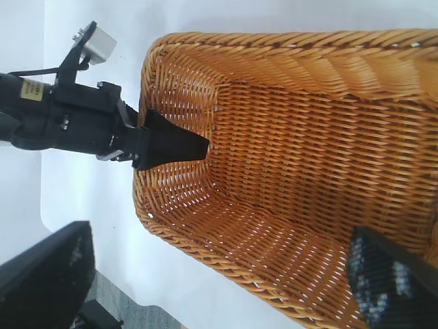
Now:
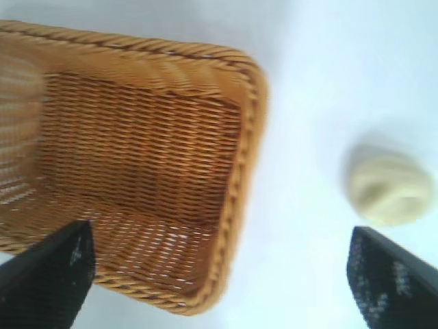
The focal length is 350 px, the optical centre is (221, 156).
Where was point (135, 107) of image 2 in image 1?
[308, 115]
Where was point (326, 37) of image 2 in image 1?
out of view
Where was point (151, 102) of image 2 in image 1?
[327, 108]
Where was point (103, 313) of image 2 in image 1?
out of view
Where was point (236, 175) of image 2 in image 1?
out of view
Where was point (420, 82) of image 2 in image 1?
out of view
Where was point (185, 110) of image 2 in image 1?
[370, 117]
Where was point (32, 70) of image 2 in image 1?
[208, 81]
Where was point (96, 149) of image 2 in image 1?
[267, 159]
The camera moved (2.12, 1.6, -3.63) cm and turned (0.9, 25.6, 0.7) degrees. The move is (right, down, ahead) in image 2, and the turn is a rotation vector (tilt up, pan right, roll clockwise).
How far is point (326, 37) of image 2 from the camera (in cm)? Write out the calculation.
Match in image 1: out of view, so can't triangulate
Estimated depth ≈ 29.4 cm
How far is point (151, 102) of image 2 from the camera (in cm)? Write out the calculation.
Match in image 1: (327, 108)
Lens distortion: small
Without the rotation = (327, 108) rotated by (-0.9, -25.6, -0.7) degrees = (167, 115)
Parallax in x = 167 - 151 = 16 px
Pixels from centre = 167 - 221 = -54 px
Depth = (focal length × move right - pixels from centre × move ahead) / parallax = (350 × 2.12 - (-54) × (-3.63)) / 16 = (742 - 196.02) / 16 = 545.98 / 16 = 34.1 cm
